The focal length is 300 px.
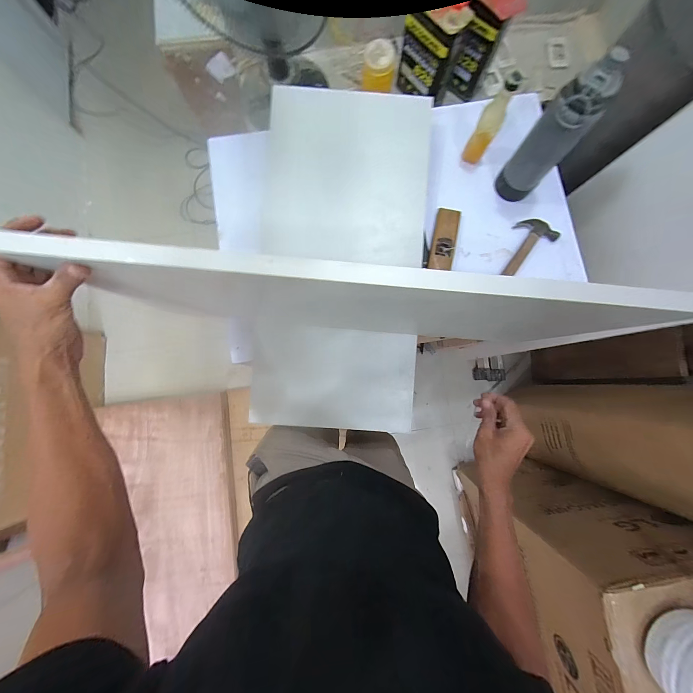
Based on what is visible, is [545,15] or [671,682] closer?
[671,682]

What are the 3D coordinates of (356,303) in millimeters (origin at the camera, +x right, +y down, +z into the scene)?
(25, -101, 703)

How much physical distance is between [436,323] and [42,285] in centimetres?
150.4

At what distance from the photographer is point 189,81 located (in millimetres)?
1302

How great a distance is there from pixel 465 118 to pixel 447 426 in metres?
1.26

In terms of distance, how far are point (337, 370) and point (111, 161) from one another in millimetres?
1936

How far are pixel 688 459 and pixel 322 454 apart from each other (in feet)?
2.75

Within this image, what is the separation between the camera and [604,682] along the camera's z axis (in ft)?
2.06

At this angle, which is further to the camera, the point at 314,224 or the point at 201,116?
the point at 201,116

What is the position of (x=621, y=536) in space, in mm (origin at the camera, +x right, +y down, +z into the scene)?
(657, 455, 709)

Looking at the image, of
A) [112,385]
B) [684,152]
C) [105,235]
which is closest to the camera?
[684,152]

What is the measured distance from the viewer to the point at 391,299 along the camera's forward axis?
68.8cm

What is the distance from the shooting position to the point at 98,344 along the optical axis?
1505 mm

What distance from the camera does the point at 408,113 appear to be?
2.326 ft

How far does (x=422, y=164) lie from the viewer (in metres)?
0.71

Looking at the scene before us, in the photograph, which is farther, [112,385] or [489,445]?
[112,385]

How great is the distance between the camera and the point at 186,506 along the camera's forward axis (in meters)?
1.36

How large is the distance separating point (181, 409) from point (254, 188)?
3.752 feet

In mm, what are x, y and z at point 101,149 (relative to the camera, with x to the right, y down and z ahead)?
(-1346, -1083, 1632)

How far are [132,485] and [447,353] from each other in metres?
1.64

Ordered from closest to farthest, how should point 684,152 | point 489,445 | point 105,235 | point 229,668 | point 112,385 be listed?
point 489,445
point 229,668
point 684,152
point 112,385
point 105,235

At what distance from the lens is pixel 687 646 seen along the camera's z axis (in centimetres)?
52.7

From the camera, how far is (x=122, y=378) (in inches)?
60.78
